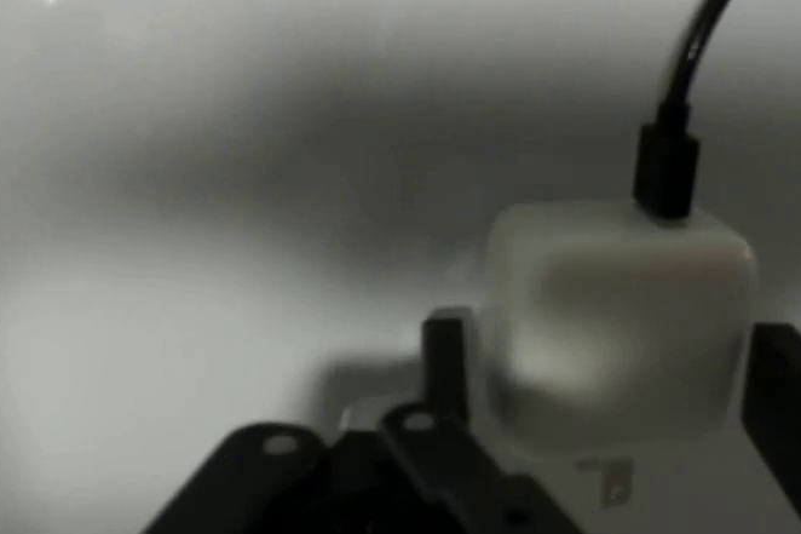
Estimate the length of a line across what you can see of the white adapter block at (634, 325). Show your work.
True span ≈ 5.0 cm
Edges: (473, 325), (750, 325)
Span in the image = 750 − 473 = 277 px
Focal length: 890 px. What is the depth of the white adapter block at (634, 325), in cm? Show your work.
Depth = focal length × true span ÷ span in the image = 890 × 5.0 ÷ 277 = 16.1 cm
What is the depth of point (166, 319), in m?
0.161
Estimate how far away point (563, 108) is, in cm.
17.2
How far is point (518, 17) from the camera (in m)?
0.162
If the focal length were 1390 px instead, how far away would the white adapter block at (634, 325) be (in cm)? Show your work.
Depth = focal length × true span ÷ span in the image = 1390 × 5.0 ÷ 277 = 25.1 cm
